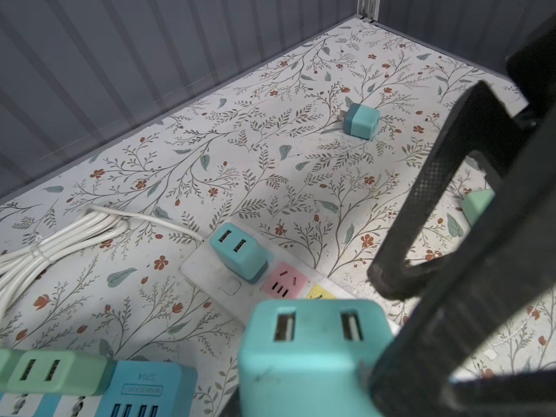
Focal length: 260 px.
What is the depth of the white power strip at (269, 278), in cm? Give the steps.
True size: about 7.7 cm
Edge pixels: (241, 321), (287, 252)
Apparent size = sqrt((287 - 241)^2 + (321 - 252)^2) = 83 px
Depth = focal length * true size / apparent size = 260 * 7.7 / 83 = 24.1 cm
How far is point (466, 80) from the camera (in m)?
0.468
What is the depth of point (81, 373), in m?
0.192
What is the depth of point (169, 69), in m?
0.453
